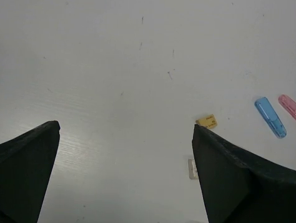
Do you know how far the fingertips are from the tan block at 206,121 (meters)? 0.308
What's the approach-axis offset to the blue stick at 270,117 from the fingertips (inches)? 7.6
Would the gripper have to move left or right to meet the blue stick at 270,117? right
